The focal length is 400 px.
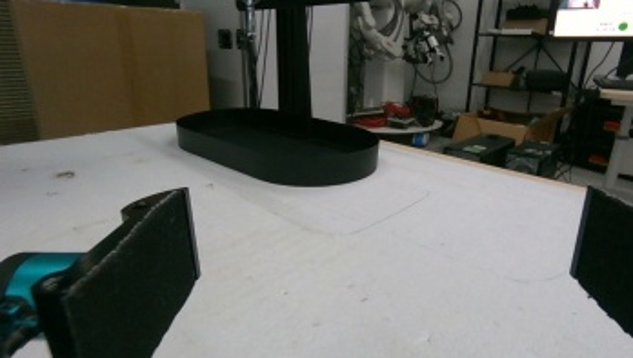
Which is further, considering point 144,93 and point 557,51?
point 557,51

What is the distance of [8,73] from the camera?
278.6cm

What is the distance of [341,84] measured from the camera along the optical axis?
2.463 meters

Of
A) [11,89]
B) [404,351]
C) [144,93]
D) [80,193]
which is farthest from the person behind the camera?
[11,89]

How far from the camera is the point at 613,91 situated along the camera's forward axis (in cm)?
117.6

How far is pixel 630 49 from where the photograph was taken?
1402mm

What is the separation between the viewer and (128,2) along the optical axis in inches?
83.38

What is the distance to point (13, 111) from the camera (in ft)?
9.323

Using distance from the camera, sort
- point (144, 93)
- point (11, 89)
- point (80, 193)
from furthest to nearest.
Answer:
1. point (11, 89)
2. point (144, 93)
3. point (80, 193)

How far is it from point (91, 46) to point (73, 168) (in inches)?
61.23

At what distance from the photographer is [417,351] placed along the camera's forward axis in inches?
7.13

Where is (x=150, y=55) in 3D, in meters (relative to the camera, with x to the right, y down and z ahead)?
(-0.759, -0.567, 1.869)

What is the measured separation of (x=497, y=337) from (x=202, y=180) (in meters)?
0.306

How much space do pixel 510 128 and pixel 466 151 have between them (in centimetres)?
102.1

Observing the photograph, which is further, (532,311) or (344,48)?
(344,48)

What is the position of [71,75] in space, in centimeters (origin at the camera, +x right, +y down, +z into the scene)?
(-102.1, -43.4, 172.2)

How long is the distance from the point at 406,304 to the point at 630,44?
1720mm

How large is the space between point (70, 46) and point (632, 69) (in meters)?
2.222

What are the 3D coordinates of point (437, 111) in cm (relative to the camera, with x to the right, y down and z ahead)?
(109.4, -60.7, 351.4)

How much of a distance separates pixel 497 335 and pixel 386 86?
124.04 inches

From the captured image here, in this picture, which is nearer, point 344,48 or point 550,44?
point 344,48

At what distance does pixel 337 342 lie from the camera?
18.8 centimetres

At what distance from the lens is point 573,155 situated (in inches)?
96.44
